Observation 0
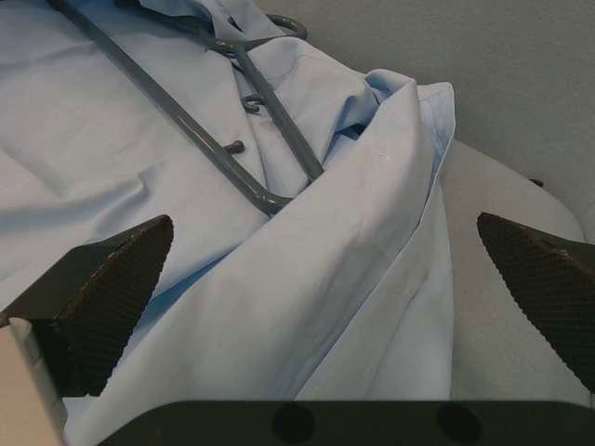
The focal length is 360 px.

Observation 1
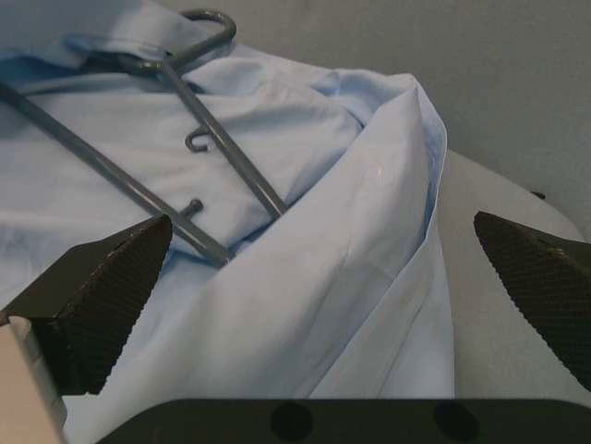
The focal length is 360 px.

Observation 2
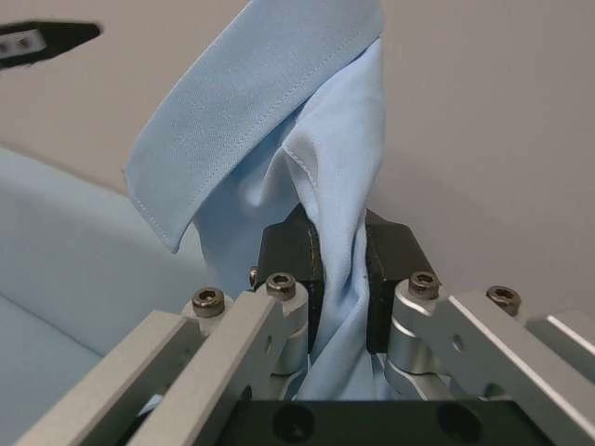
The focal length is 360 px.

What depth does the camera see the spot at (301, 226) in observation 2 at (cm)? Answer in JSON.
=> {"result_cm": 16.5}
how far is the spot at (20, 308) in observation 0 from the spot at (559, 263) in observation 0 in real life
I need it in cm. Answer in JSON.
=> {"result_cm": 12.7}
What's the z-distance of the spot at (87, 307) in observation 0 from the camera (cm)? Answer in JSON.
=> {"result_cm": 8.1}
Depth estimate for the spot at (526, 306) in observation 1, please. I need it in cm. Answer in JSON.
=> {"result_cm": 10.8}
